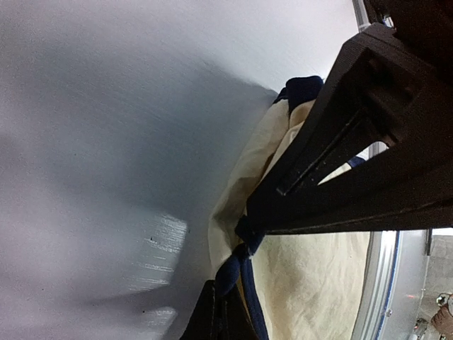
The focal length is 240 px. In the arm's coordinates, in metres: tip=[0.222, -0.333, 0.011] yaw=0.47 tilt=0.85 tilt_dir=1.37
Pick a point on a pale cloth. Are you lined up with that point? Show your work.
Pale cloth: at (308, 275)
Spot straight below the gripper: (210, 286)
Gap right in the image ~ 0.054 m
Gap up in the image ~ -0.003 m
Image right, in the arm's axes = (cos(yaw), sin(yaw)) = (cos(0.47), sin(0.47)) = (0.892, 0.453)
Image up, in the arm's axes = (-sin(yaw), cos(yaw)) = (-0.453, 0.892)
Move = gap right * image right + gap up * image up = 0.054 * (0.892, 0.453) + (-0.003) * (-0.453, 0.892) = (0.050, 0.022) m
New position = tip + move = (0.222, -0.333) + (0.050, 0.022) = (0.272, -0.311) m
Length of the move = sqrt(0.050**2 + 0.022**2) = 0.055 m
Lined up (within 0.02 m)? 0.055 >= 0.02, so no
